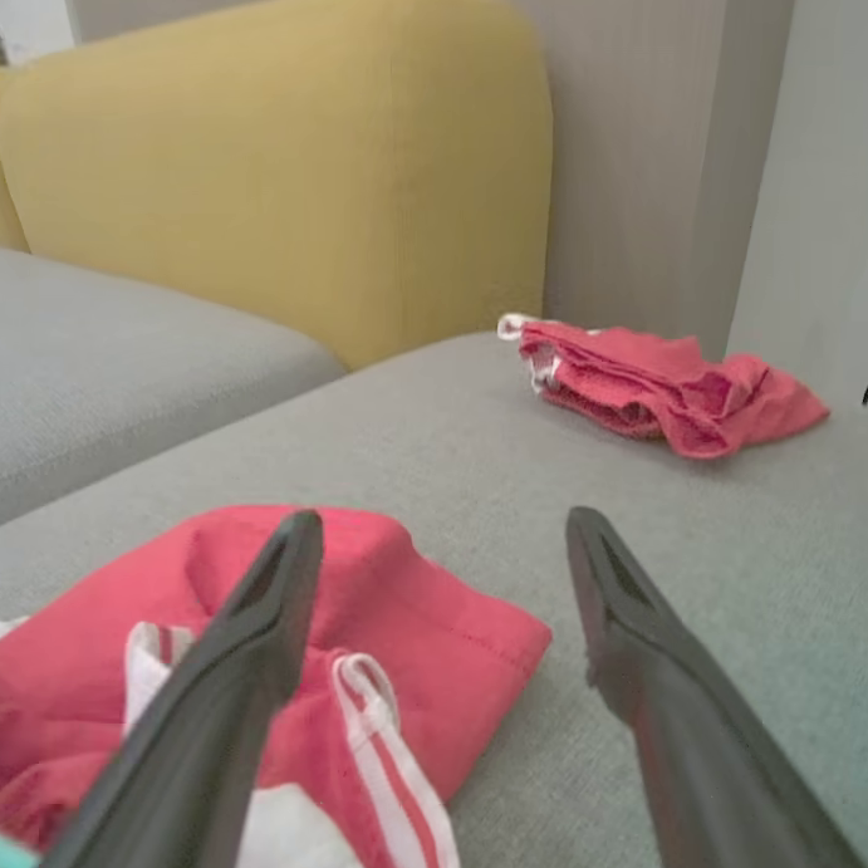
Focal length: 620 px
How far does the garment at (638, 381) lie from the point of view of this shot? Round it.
About 34cm
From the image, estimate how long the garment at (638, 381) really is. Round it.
About 18cm
